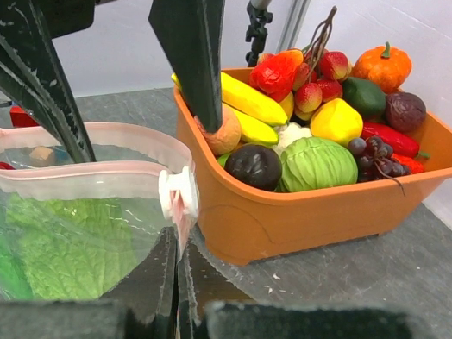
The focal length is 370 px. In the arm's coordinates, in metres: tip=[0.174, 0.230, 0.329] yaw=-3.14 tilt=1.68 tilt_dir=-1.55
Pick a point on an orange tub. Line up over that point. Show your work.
Orange tub: at (260, 224)
Going straight down, the gripper lands at: (177, 233)
Error right in the image ≈ 0.121 m
Error up in the image ≈ 0.193 m
Image right, in the arm's axes = (cos(yaw), sin(yaw)) = (cos(-3.14), sin(-3.14)) = (-1.000, -0.002)
Image up, in the arm's axes = (-sin(yaw), cos(yaw)) = (0.002, -1.000)
Move = error right * image right + error up * image up = 0.121 * (-1.000, -0.002) + 0.193 * (0.002, -1.000) = (-0.121, -0.193) m
New position = tip + move = (0.174, 0.230) + (-0.121, -0.193) = (0.053, 0.037) m
Length of the move = sqrt((-0.121)^2 + (-0.193)^2) = 0.228 m
Already lined up (within 0.02 m)? 0.228 >= 0.02, so no
